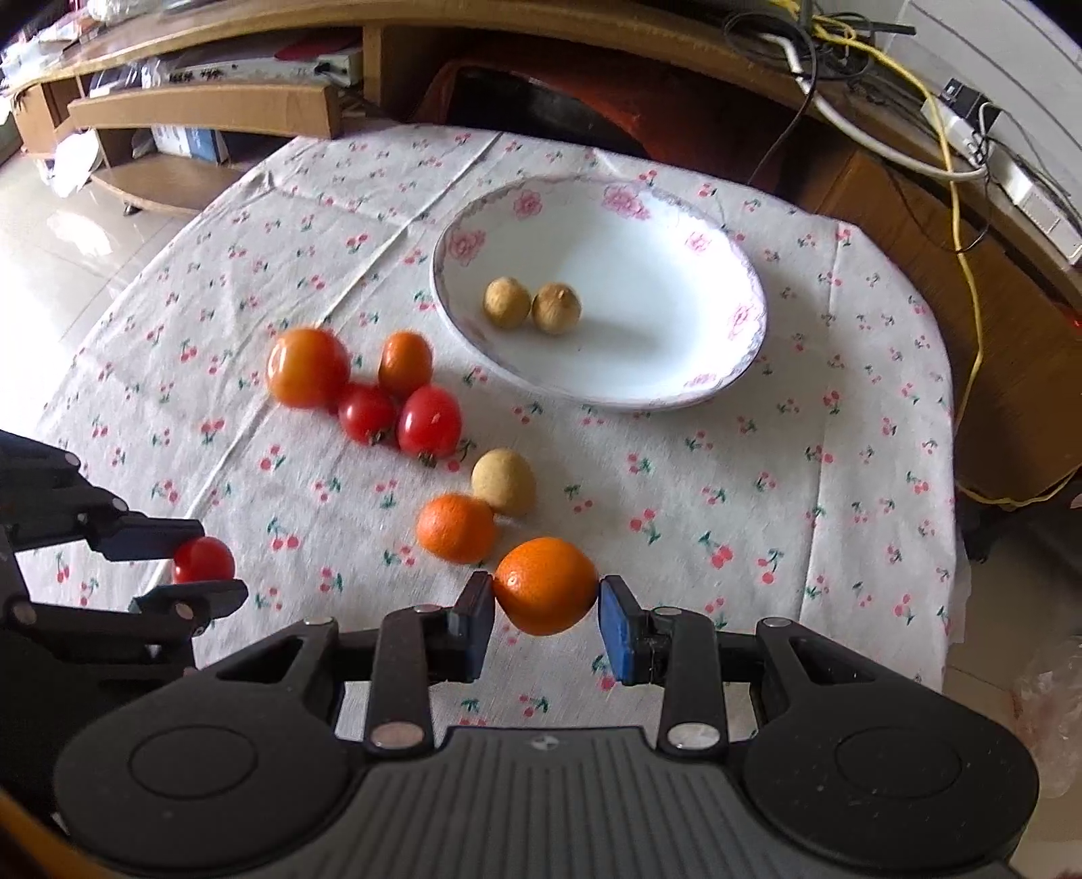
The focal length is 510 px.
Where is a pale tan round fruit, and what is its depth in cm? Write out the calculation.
Position in the image: (505, 483)
Edges: (477, 461), (535, 502)
Span in pixels = sqrt((535 - 477)^2 + (502 - 461)^2) = 71 px
Real span: about 3.0 cm
Depth = focal length * real span / span in pixels = 510 * 3.0 / 71 = 21.5 cm
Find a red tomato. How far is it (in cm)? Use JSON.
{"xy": [204, 556], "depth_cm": 16.8}
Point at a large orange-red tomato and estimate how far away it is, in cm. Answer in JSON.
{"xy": [310, 361], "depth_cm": 21.2}
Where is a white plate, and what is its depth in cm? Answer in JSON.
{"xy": [674, 306], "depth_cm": 28.3}
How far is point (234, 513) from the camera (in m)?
0.214
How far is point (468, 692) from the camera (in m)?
0.194
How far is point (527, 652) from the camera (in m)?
0.203
